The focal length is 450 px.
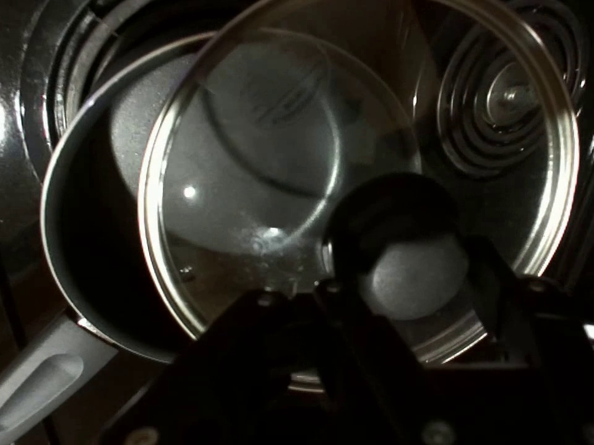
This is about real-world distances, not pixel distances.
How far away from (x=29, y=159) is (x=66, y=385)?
0.439 feet

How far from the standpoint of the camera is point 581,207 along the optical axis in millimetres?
474

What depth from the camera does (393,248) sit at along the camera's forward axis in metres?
0.161

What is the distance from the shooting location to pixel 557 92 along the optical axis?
199 millimetres

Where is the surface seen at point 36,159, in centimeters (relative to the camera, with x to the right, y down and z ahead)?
(-15.4, -3.8, 28.1)

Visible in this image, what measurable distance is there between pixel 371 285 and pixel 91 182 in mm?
201

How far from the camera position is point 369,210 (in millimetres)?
174

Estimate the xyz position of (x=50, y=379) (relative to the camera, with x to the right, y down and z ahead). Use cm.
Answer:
(-14.0, 9.0, 26.9)

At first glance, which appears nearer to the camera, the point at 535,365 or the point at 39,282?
the point at 535,365

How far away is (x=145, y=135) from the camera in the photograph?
11.24 inches

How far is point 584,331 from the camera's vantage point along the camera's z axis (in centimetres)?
9.4

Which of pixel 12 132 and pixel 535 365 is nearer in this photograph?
pixel 535 365

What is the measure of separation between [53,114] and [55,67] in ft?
0.086

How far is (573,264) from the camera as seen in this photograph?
0.510 meters

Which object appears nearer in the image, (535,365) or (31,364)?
(535,365)

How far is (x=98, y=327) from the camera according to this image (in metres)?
0.249

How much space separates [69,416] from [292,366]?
0.371 metres

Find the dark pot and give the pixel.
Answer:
(79, 203)
